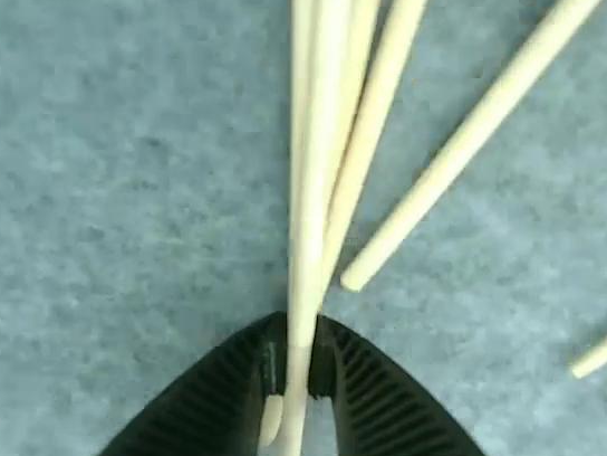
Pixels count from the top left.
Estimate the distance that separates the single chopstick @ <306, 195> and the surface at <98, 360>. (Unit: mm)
96mm
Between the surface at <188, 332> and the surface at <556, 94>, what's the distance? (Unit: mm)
114mm
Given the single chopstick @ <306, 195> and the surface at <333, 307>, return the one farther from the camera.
The surface at <333, 307>
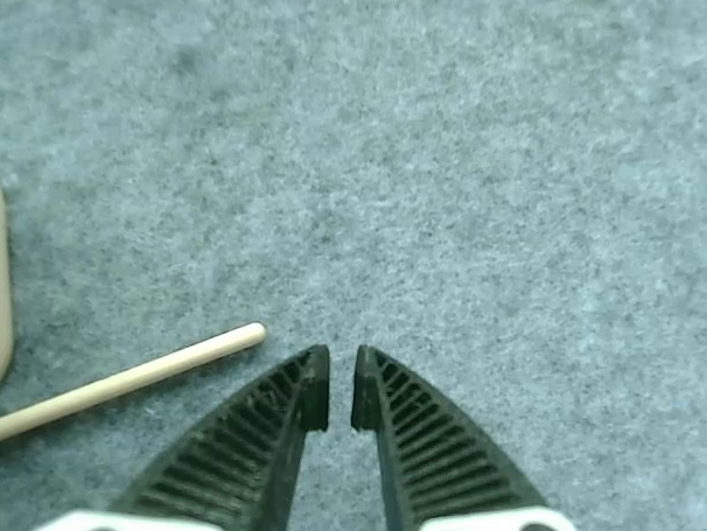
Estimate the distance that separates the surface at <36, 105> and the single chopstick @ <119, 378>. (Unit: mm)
123mm
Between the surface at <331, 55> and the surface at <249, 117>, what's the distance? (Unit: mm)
46mm
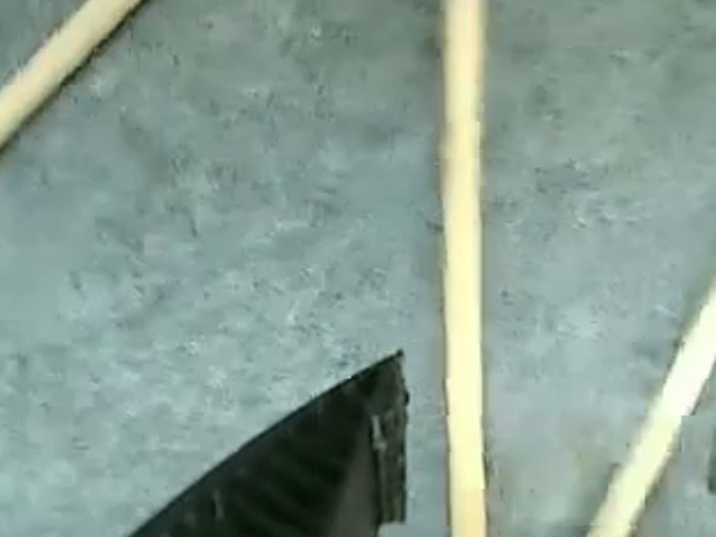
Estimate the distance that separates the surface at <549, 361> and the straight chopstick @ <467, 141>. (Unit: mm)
40mm
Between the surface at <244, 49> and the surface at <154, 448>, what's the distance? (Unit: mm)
72mm
